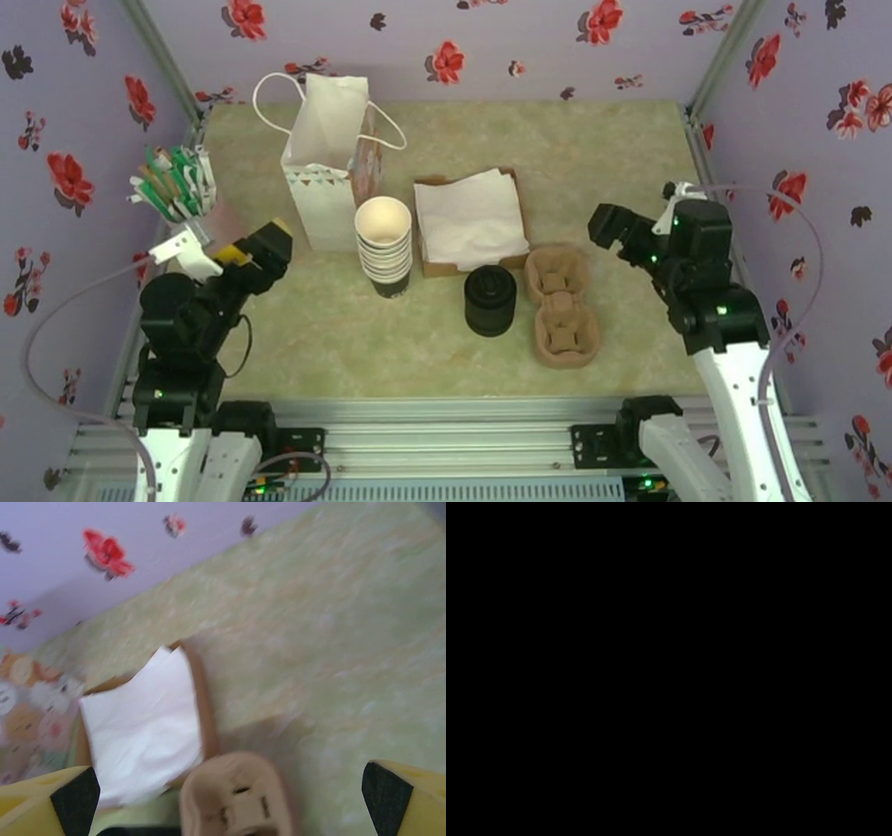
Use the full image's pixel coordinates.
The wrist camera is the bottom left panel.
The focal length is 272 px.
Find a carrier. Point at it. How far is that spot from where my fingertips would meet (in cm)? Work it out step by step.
Where the fingertips would meet: at (230, 775), depth: about 9.3 cm
Carrier: at (233, 795), depth: about 29.8 cm
Ahead = object depth - fingertip depth = 29.8 - 9.3 = 20.5 cm
Right of the fingertips: about 0.8 cm
Down from the fingertips: about 10.3 cm
Distance = sqrt(ahead^2 + right^2 + down^2) = sqrt(20.5^2 + 0.8^2 + 10.3^2) = 23.0 cm
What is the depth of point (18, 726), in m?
0.432
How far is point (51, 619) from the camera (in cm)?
68.2
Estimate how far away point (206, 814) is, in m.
0.278
